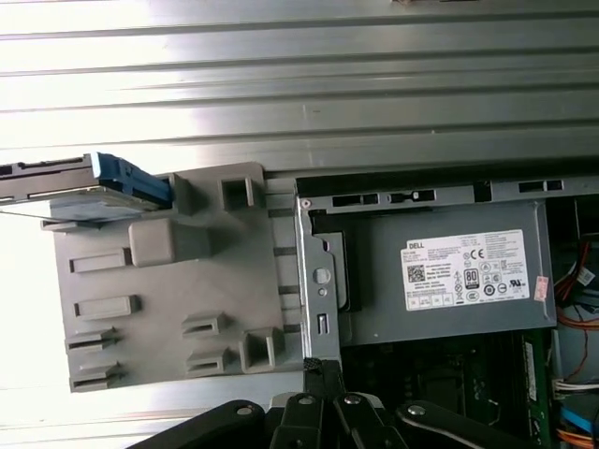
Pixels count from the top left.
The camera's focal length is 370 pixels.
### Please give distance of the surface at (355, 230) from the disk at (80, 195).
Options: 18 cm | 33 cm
18 cm

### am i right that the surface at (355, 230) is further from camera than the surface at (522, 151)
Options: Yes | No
No

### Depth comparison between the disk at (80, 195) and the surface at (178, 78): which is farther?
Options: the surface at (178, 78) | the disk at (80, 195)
the surface at (178, 78)

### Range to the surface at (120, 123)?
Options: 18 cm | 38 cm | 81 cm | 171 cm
38 cm

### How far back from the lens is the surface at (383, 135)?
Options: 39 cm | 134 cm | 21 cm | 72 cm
39 cm

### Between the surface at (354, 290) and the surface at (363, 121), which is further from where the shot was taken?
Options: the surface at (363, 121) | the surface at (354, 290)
the surface at (363, 121)

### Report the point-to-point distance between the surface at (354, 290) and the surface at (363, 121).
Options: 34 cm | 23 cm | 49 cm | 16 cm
23 cm

